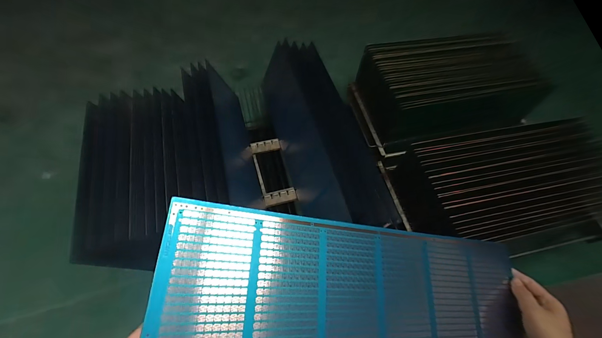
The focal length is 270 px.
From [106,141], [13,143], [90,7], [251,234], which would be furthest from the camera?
[90,7]

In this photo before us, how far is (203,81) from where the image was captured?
24.11 inches

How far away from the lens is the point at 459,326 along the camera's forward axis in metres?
0.380

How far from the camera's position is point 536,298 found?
1.294 feet

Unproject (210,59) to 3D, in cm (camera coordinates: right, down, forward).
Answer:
(-48.2, -58.7, 145.7)

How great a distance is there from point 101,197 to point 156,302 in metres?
0.283

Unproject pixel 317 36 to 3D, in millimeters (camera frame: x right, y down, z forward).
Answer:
(104, -846, 1737)

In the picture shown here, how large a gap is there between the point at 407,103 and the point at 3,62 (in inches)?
69.74

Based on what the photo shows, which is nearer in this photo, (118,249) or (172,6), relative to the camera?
(118,249)

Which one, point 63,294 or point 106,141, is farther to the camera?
point 63,294

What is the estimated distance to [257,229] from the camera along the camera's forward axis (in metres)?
0.297

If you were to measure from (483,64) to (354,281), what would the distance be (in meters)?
1.048

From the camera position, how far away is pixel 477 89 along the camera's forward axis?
915 millimetres

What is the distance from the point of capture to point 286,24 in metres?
1.736

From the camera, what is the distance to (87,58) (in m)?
1.491

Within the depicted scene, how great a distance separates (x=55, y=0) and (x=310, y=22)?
1.367 metres

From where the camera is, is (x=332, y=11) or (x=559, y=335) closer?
(x=559, y=335)

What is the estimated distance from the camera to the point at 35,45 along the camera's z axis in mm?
1372

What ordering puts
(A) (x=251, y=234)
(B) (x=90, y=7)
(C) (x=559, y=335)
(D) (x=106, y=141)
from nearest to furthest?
(A) (x=251, y=234) < (C) (x=559, y=335) < (D) (x=106, y=141) < (B) (x=90, y=7)

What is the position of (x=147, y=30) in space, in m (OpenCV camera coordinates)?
(-0.895, -0.806, 1.594)

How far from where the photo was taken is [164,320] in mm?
234

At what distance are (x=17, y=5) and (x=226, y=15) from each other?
1001 millimetres

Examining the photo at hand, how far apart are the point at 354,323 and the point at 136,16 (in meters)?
1.930
